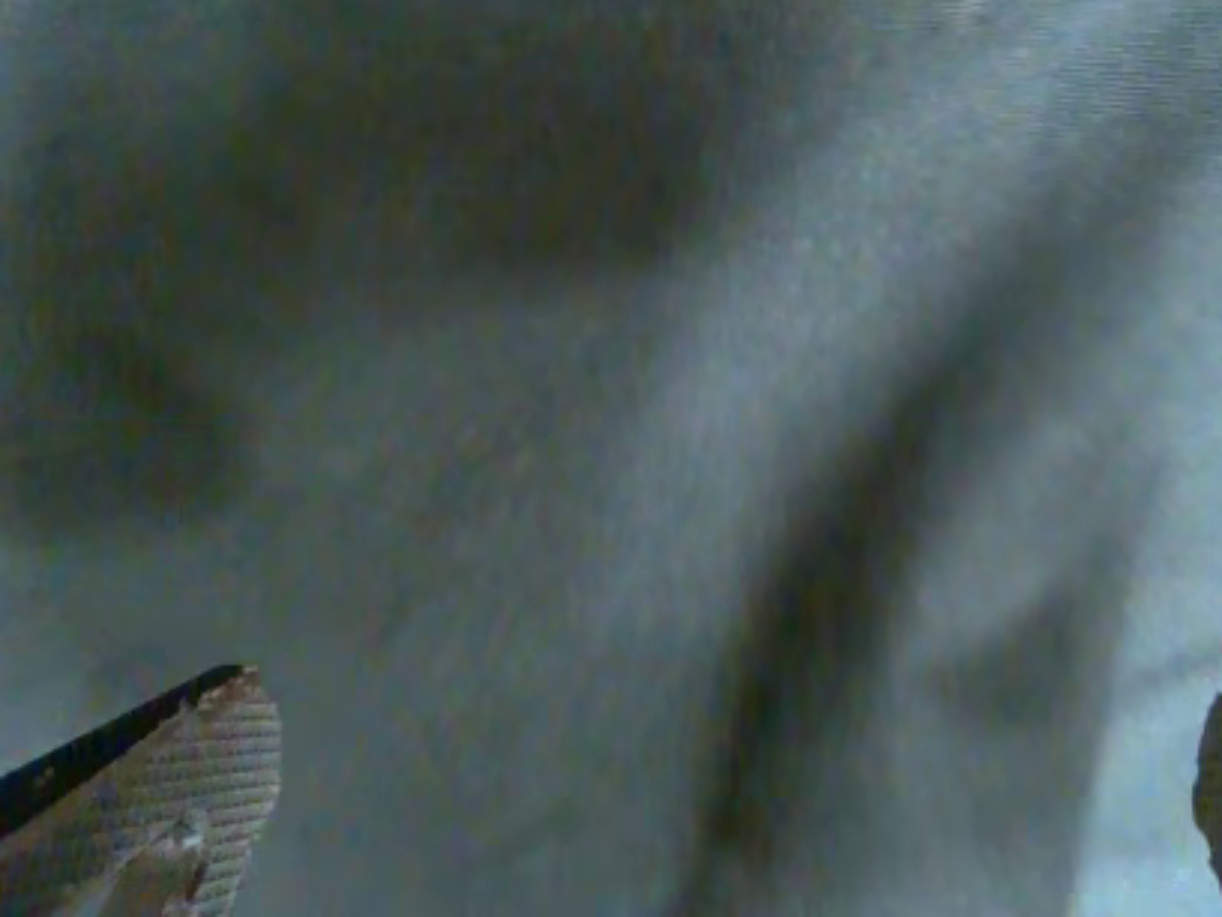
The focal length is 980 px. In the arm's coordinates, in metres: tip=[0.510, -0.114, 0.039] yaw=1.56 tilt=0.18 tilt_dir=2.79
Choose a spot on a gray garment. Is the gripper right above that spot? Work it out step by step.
Gray garment: at (789, 316)
Going straight down, the gripper lands at: (717, 532)
Error right in the image ≈ 0.009 m
Error up in the image ≈ 0.031 m
Image right, in the arm's axes = (cos(yaw), sin(yaw)) = (cos(1.56), sin(1.56)) = (0.011, 1.000)
Image up, in the arm's axes = (-sin(yaw), cos(yaw)) = (-1.000, 0.011)
Move = error right × image right + error up × image up = 0.009 × (0.011, 1.000) + 0.031 × (-1.000, 0.011) = (-0.031, 0.009) m
Target = tip + move = (0.510, -0.114) + (-0.031, 0.009) = (0.479, -0.105) m
Length of the move = √((-0.031)² + 0.009²) = 0.032 m
Lined up (within 0.02 m)? 0.032 ≥ 0.02, so no
